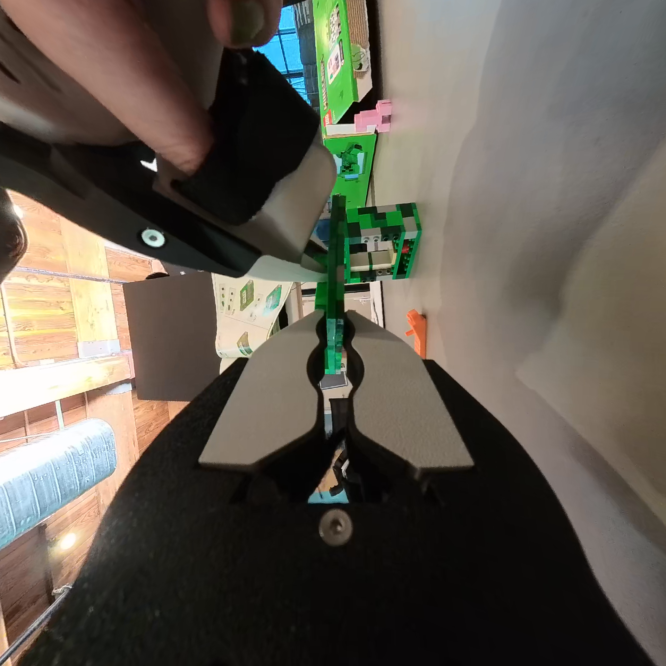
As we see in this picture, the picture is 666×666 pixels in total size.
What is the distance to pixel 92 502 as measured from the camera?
2.822 metres

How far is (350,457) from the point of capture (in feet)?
0.256

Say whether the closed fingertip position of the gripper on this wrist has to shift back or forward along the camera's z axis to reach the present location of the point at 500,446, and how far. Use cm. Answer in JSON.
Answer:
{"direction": "back", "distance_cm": 7.6}

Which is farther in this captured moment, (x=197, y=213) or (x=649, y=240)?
(x=197, y=213)

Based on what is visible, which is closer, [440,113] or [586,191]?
[586,191]

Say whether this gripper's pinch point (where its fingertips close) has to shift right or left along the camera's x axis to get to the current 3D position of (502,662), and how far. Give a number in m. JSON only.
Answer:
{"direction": "right", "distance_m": 0.022}

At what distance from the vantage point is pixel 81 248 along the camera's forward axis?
8.885 ft

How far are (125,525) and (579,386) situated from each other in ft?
0.383

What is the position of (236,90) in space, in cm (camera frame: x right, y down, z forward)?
(-2.8, -7.1, 8.2)

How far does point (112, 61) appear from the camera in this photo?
0.061 m

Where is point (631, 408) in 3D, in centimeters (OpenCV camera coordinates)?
(7.2, 1.8, 6.7)

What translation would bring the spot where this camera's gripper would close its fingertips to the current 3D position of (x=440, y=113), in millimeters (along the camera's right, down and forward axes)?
(64, -123, 24)

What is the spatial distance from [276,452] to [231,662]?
33 mm

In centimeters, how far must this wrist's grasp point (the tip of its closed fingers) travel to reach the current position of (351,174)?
43.1

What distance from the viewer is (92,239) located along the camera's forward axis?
2.716 metres

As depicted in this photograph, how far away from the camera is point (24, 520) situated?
1511mm

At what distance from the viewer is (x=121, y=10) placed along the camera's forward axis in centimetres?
5.9

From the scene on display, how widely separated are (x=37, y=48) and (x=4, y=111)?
0.054 ft

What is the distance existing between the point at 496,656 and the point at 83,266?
370.3 centimetres

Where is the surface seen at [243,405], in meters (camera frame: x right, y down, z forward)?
(-0.025, 0.020, 0.078)

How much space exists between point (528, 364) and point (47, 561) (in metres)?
3.883

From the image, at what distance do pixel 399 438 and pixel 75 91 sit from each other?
0.384ft

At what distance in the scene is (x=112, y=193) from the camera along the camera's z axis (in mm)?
76

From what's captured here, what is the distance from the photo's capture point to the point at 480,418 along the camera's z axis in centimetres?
7.5

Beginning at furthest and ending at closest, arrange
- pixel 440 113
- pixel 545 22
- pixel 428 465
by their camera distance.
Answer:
pixel 440 113, pixel 545 22, pixel 428 465

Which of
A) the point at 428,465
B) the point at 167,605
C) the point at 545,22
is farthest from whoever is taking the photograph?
the point at 545,22

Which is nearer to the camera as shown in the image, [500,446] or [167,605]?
[167,605]
